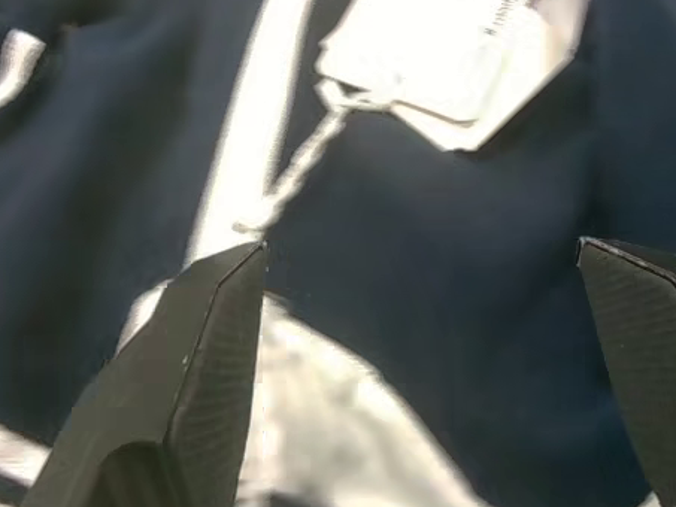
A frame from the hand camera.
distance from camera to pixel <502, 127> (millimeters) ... 163
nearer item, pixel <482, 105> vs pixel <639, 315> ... pixel <639, 315>
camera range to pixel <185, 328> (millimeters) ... 71
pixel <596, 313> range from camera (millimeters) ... 96
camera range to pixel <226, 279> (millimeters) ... 81
